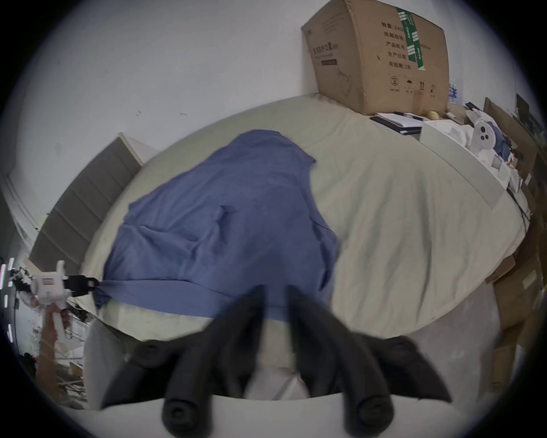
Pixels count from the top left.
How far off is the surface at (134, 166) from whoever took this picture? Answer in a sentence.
It's roughly 978 millimeters from the lens.
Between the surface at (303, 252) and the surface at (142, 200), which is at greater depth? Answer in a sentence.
My answer is the surface at (142, 200).
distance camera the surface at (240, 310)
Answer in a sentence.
It's 75 millimeters away.
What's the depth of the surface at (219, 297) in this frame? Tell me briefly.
192 millimeters.
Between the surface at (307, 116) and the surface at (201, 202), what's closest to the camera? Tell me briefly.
The surface at (201, 202), I think.
